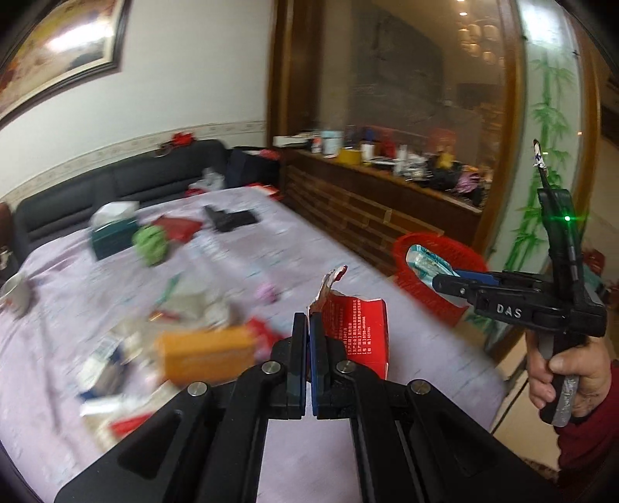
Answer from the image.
closest to cam between the surface at [472, 255] and the cluttered wooden sideboard at [387, 217]?
Answer: The surface at [472, 255].
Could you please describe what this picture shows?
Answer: A black gripper is at a small red carton with a torn top in a cluttered room, while a hand on the right holds another black device marked DAS.
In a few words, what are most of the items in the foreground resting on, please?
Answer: A table with a pale lilac cloth
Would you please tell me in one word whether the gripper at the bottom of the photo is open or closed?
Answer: Closed
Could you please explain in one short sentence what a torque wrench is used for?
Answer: It tightens nuts and bolts to a specific torque.
The orange box at [205, 352] and the torn red carton at [354, 329]: which is further from the camera?
Answer: The orange box.
